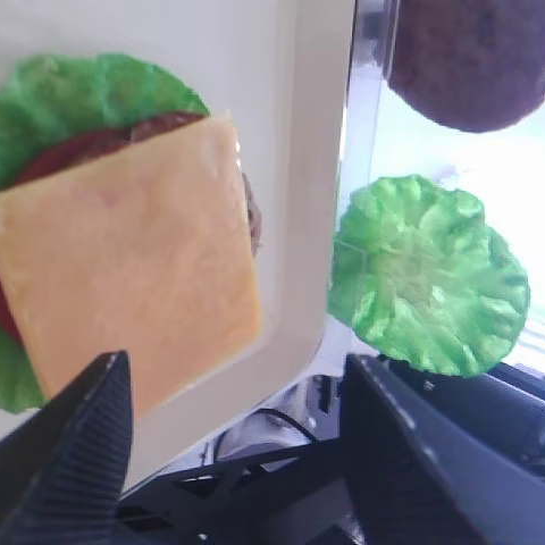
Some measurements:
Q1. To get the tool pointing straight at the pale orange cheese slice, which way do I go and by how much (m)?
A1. Left by 0.033 meters / up by 0.011 meters

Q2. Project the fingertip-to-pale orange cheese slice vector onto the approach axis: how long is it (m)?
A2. 0.045 meters

